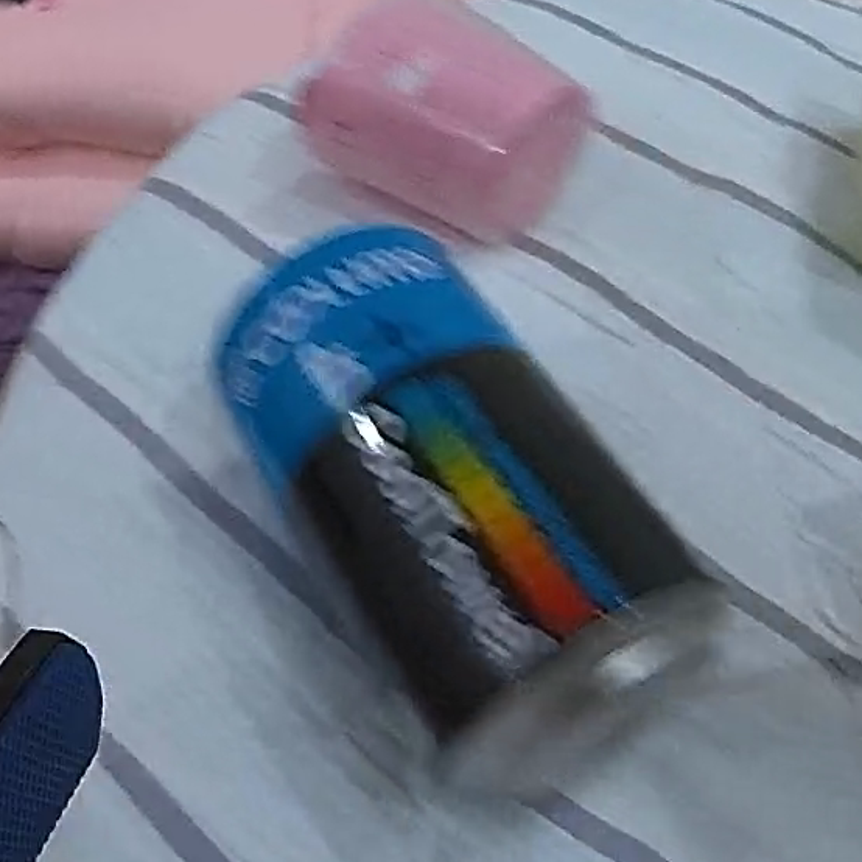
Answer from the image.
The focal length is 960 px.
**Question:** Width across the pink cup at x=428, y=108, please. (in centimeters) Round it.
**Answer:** 8 cm.

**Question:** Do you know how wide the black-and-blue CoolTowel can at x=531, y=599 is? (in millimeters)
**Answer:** 52 mm.

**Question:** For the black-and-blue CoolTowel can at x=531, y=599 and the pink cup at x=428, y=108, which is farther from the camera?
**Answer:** The pink cup.

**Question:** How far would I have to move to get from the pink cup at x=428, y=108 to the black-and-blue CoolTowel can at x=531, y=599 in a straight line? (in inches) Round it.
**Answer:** 6 in.

